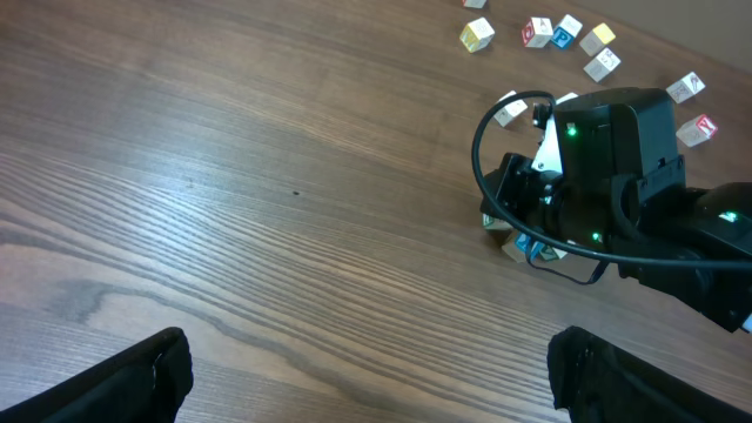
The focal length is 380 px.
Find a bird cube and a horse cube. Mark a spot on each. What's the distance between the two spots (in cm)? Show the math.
Bird cube: pixel (478, 33), depth ≈ 52.2 cm
Horse cube: pixel (604, 64), depth ≈ 55.1 cm
Offset in the image plane ≈ 19.4 cm
Depth offset = 55.1 - 52.2 = 2.9 cm
Total distance = √(offset in the image plane² + depth offset²) = √(19.4² + 2.9²) = 19.6 cm
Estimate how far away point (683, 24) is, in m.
0.61
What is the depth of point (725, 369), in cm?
48.3
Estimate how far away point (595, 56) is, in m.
0.59
